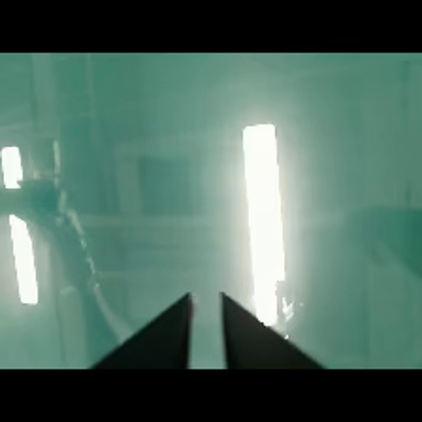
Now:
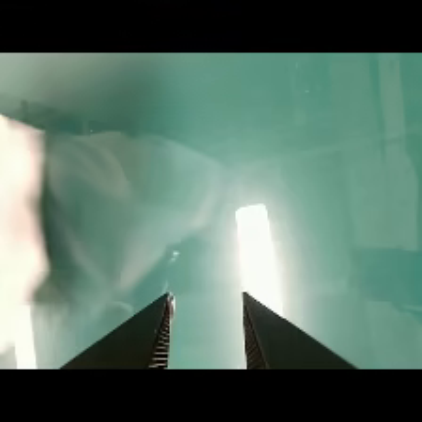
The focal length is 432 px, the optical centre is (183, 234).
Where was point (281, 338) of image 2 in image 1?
on the gripper
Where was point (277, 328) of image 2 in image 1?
on the gripper
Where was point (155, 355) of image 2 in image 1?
on the gripper
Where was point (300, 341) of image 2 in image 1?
on the gripper
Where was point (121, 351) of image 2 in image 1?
on the gripper
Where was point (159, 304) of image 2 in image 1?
on the gripper
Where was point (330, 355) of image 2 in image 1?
on the gripper
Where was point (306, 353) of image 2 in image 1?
on the gripper
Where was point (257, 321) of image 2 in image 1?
on the gripper
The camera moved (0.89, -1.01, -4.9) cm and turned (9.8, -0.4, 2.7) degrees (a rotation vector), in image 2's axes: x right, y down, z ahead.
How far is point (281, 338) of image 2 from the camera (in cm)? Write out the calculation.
In image 1: it moves with the camera, so can't triangulate
Depth by eye ~ 14.6 cm
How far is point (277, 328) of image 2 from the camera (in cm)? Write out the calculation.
In image 1: it moves with the camera, so can't triangulate
Depth by eye ~ 15.3 cm
